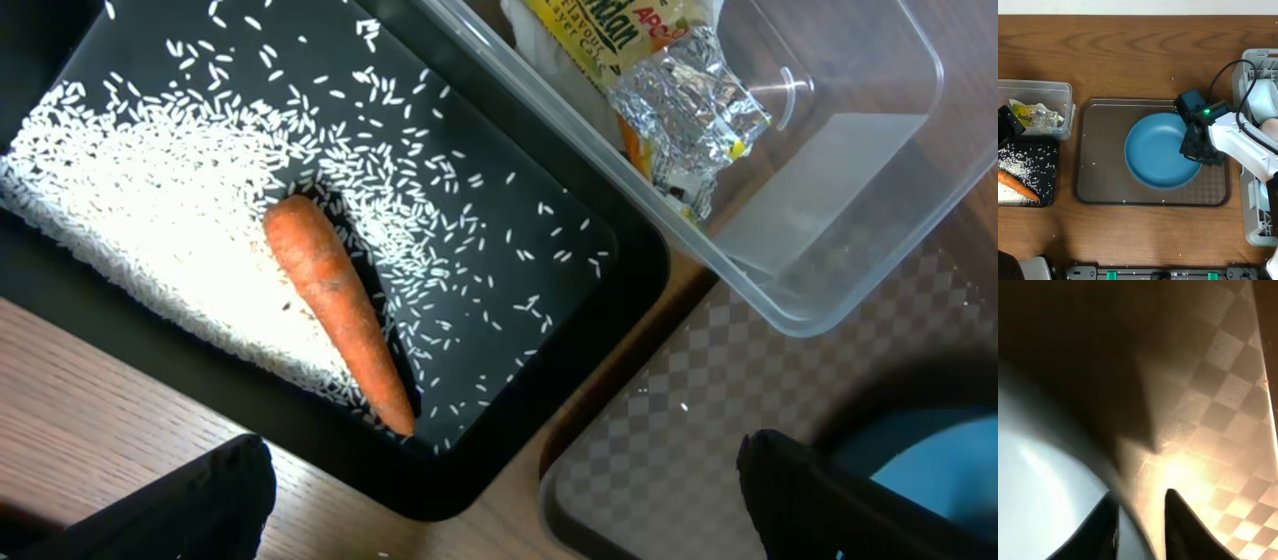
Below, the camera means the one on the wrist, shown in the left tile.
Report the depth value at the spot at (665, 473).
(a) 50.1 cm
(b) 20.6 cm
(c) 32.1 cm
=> (c) 32.1 cm
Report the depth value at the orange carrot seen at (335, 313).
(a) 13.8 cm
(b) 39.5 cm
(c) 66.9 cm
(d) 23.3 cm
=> (d) 23.3 cm
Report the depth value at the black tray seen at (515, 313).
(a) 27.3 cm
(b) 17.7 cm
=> (a) 27.3 cm
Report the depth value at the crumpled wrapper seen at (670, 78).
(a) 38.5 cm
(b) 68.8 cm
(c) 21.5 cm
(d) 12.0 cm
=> (c) 21.5 cm
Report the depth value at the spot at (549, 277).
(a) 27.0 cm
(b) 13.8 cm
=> (a) 27.0 cm
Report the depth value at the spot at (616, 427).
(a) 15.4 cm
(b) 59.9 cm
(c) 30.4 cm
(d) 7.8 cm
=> (c) 30.4 cm
